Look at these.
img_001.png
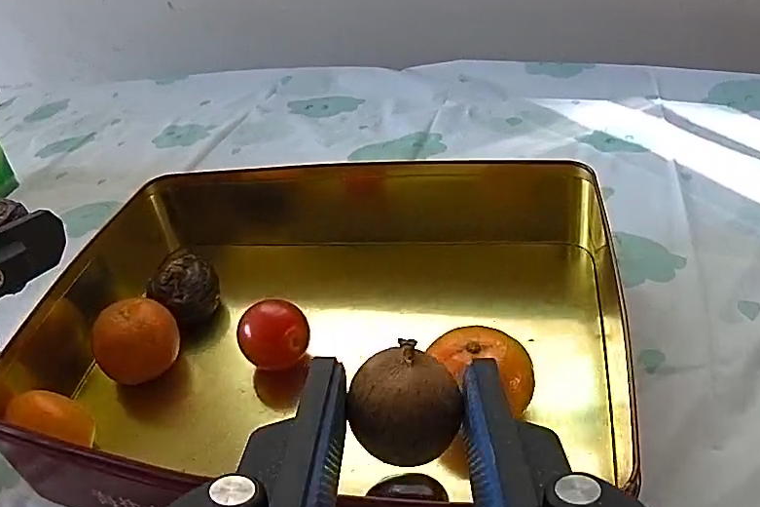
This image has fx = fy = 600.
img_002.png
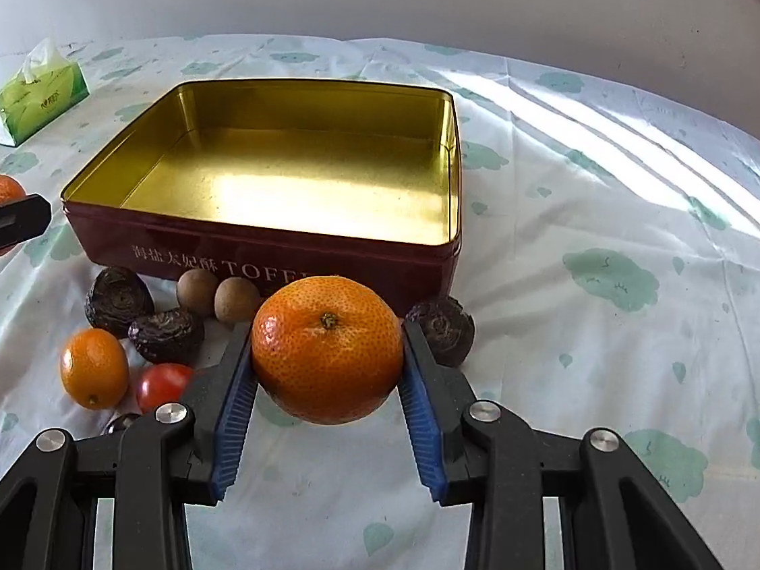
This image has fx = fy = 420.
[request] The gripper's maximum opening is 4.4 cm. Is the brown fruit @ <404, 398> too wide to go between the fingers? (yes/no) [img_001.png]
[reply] No
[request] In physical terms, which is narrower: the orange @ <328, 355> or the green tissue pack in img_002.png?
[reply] orange
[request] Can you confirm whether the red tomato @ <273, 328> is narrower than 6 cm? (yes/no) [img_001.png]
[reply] Yes
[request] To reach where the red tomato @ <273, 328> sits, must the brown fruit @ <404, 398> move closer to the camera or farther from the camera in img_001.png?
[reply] farther
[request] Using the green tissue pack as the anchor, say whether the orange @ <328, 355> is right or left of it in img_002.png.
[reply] right
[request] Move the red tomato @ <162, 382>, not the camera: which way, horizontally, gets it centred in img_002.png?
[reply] right
